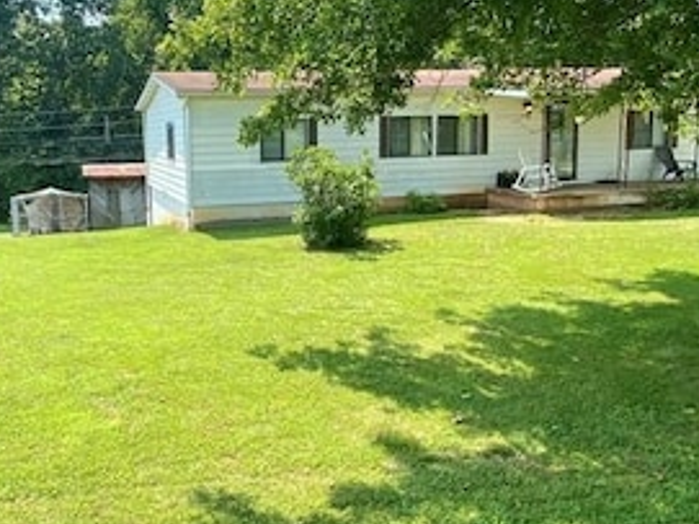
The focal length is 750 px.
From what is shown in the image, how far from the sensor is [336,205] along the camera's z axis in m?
11.1

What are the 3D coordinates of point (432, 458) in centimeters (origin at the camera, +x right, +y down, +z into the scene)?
(41, 107, 439)

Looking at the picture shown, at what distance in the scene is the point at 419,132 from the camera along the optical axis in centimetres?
1691

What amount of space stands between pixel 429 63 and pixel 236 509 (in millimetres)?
4708

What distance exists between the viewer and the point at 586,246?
38.9 feet

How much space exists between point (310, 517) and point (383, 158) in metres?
13.4

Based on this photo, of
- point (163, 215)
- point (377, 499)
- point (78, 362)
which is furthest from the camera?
point (163, 215)

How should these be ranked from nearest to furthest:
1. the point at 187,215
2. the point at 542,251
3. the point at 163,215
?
the point at 542,251 < the point at 187,215 < the point at 163,215

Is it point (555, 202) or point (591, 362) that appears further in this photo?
point (555, 202)

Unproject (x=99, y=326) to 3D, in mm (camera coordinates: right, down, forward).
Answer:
(-2414, 618, 6887)

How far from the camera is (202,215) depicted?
48.6 ft

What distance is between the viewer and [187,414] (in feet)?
15.8

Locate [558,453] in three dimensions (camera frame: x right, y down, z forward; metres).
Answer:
(1.10, 1.04, 4.54)

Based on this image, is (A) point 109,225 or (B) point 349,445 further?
(A) point 109,225

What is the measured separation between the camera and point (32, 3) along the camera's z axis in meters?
33.0

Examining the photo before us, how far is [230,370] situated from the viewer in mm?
5735

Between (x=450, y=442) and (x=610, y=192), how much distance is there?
13.8 m

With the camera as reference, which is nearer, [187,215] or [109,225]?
[187,215]

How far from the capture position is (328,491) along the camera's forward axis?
3.91 m

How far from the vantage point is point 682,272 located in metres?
9.82

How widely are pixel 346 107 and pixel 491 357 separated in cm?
283

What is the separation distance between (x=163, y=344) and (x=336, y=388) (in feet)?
5.73

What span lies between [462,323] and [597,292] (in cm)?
214
